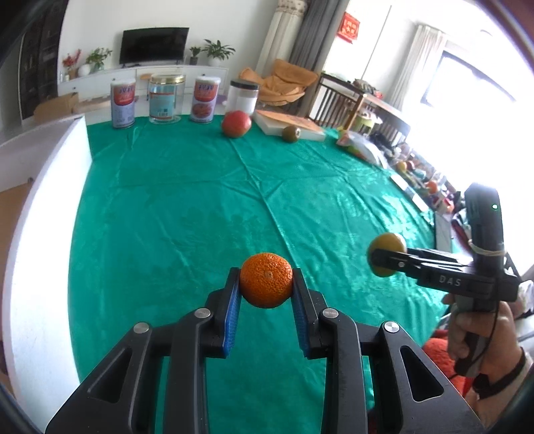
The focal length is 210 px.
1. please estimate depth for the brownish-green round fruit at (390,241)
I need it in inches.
approx. 7.6 in
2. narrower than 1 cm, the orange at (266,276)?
no
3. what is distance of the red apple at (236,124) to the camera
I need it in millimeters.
approx. 417 mm
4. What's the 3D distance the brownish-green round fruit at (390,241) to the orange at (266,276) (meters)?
approx. 0.161 m
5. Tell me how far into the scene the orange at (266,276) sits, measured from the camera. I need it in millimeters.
approx. 108 mm
